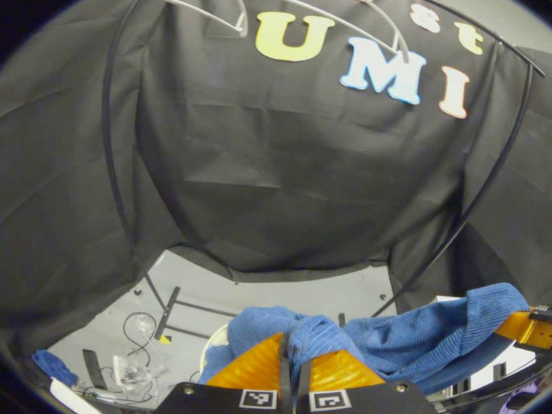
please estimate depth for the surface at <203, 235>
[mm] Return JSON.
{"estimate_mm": 1206}
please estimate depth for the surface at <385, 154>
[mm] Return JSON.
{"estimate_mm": 923}
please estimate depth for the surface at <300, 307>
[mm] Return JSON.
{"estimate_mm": 1054}
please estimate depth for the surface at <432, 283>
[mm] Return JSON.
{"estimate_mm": 1073}
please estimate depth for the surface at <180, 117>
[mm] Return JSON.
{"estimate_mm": 899}
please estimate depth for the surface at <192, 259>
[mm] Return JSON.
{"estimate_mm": 1210}
